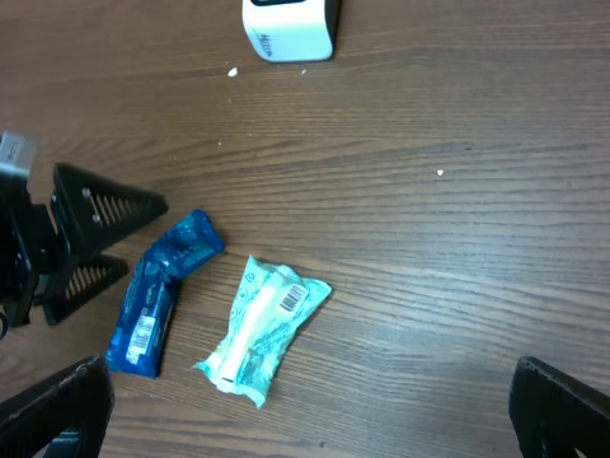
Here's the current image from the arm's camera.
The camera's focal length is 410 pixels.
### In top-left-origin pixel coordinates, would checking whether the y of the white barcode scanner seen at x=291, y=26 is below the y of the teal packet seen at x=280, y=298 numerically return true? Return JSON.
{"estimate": "yes"}

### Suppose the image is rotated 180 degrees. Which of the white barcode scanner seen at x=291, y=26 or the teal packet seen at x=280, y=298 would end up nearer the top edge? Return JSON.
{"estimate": "the teal packet"}

